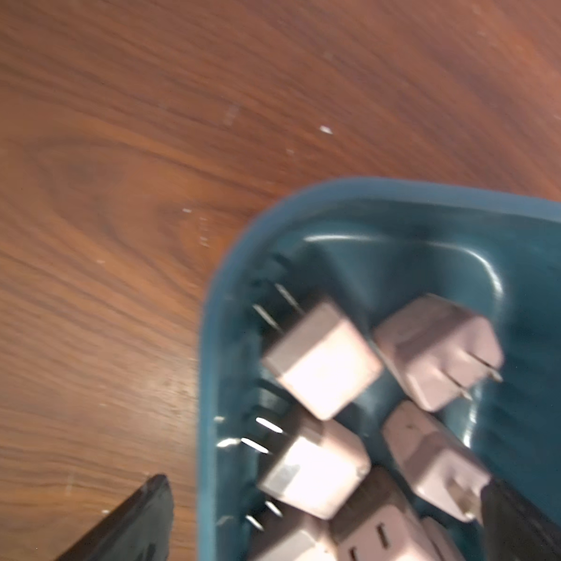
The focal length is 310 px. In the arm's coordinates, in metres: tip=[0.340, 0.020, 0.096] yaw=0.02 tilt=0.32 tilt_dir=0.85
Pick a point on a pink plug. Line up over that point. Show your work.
Pink plug: at (439, 345)
Going straight down, the gripper lands at: (298, 385)
Offset right in the image ~ 0.053 m
Offset up in the image ~ 0.021 m
Image right, in the arm's axes = (cos(yaw), sin(yaw)) = (cos(0.02), sin(0.02)) = (1.000, 0.020)
Image up, in the arm's axes = (-sin(yaw), cos(yaw)) = (-0.020, 1.000)
Move = offset right * image right + offset up * image up = 0.053 * (1.000, 0.020) + 0.021 * (-0.020, 1.000) = (0.053, 0.022) m
New position = tip + move = (0.340, 0.020) + (0.053, 0.022) = (0.393, 0.042) m
Distance to move = sqrt(0.053**2 + 0.022**2) = 0.057 m
Lined up before moving (within 0.02 m)? 0.057 >= 0.02, so no
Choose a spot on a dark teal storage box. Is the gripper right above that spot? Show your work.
Dark teal storage box: at (535, 262)
Going straight down, the gripper lands at: (298, 385)
Offset right in the image ~ 0.110 m
Offset up in the image ~ 0.048 m
Image right, in the arm's axes = (cos(yaw), sin(yaw)) = (cos(0.02), sin(0.02)) = (1.000, 0.020)
Image up, in the arm's axes = (-sin(yaw), cos(yaw)) = (-0.020, 1.000)
Move = offset right * image right + offset up * image up = 0.110 * (1.000, 0.020) + 0.048 * (-0.020, 1.000) = (0.109, 0.050) m
New position = tip + move = (0.340, 0.020) + (0.109, 0.050) = (0.449, 0.070) m
Distance to move = sqrt(0.109**2 + 0.050**2) = 0.120 m
Lined up (within 0.02 m)? 0.120 >= 0.02, so no
